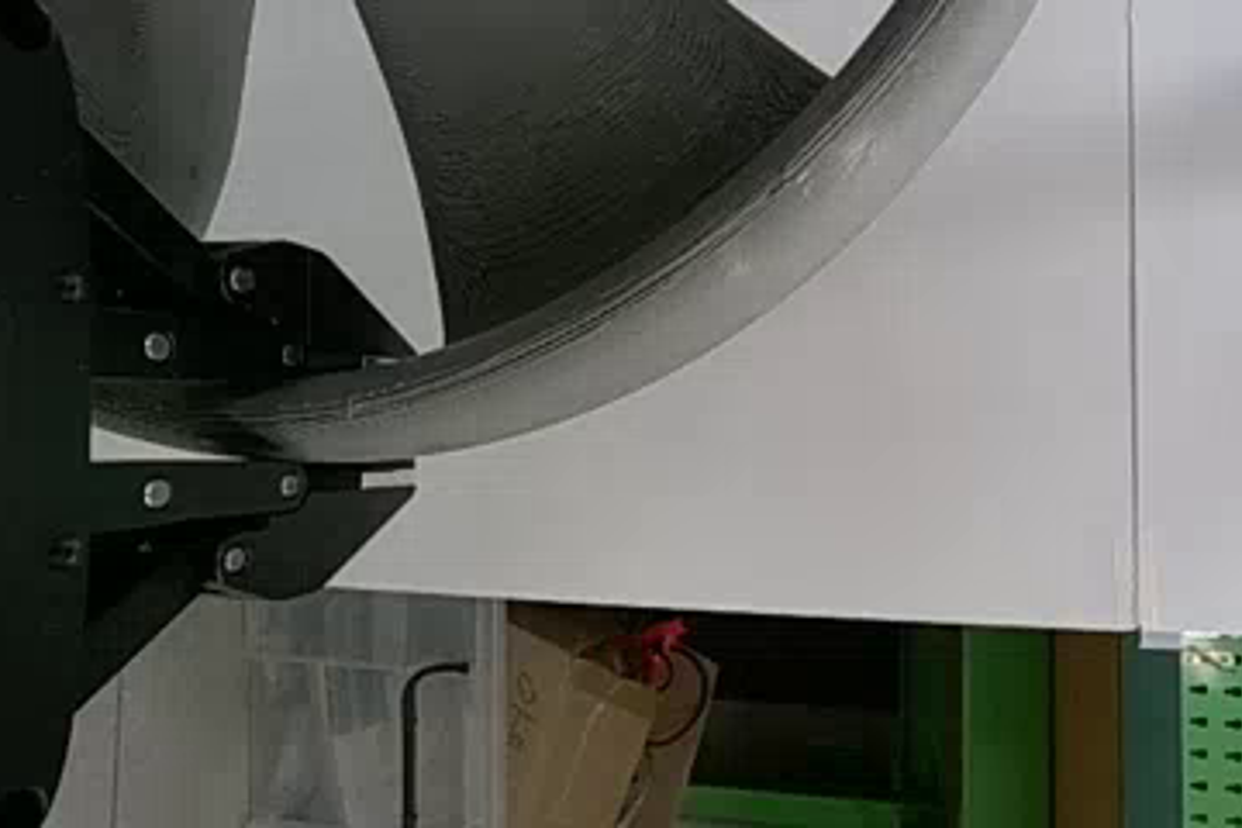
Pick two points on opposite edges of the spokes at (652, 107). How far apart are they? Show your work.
Real size ≈ 7.3 cm
Endpoints: (416, 169), (810, 66)
Apparent size = sqrt((810 - 416)^2 + (169 - 66)^2) = 407 px
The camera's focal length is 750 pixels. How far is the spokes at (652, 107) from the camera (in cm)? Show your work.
Depth = focal length * real size / apparent size = 750 * 7.3 / 407 = 13.5 cm
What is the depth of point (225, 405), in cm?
11.5
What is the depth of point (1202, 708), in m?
1.158
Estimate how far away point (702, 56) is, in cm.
12.6
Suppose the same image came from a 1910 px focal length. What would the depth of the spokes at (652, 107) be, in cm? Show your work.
Depth = focal length * real size / apparent size = 1910 * 7.3 / 407 = 34.3 cm
